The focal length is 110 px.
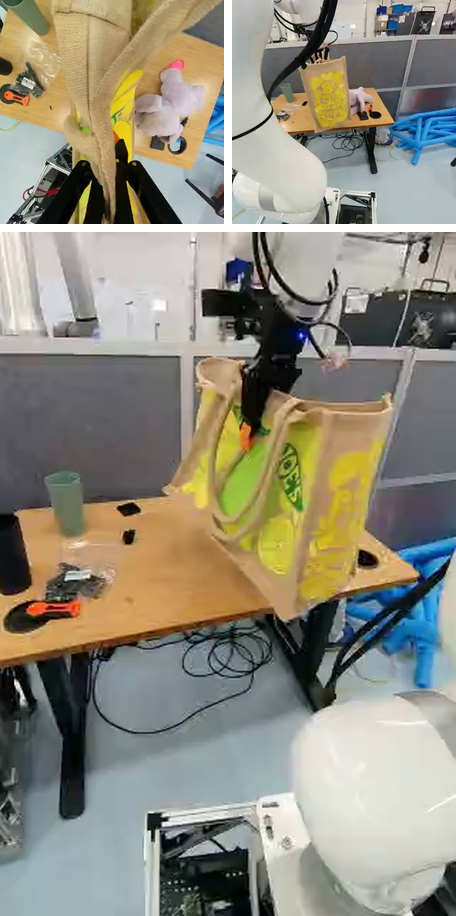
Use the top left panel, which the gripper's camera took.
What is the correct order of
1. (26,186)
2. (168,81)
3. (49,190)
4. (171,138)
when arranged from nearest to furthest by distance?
(171,138) → (168,81) → (49,190) → (26,186)

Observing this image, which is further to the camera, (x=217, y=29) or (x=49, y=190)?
(x=49, y=190)

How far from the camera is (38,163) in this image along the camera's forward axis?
1.197 metres

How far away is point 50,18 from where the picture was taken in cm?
49.0

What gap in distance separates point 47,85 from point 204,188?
190.2 centimetres

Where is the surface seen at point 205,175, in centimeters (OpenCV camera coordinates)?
(109.9, 74.3, 129.1)

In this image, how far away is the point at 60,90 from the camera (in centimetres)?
50.5

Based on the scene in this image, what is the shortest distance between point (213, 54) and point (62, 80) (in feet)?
2.316

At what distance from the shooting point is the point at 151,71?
52.0 centimetres

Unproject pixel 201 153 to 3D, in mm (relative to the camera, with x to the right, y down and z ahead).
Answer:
(1027, 481, 1283)

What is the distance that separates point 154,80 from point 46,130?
1.184 metres

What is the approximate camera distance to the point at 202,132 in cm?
54.4

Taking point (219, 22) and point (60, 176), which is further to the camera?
point (60, 176)

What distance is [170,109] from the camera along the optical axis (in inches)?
14.48

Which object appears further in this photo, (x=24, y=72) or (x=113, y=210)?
(x=24, y=72)

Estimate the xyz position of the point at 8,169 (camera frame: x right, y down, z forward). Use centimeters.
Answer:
(-118.0, 65.8, 118.4)

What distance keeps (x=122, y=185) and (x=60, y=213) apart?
53 mm

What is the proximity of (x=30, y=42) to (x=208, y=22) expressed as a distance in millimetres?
768

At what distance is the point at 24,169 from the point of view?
1192 millimetres

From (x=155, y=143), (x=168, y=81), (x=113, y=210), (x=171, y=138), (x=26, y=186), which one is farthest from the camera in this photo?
(x=26, y=186)

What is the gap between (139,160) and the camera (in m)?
1.248

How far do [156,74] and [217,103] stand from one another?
976mm

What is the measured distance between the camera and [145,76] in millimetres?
519
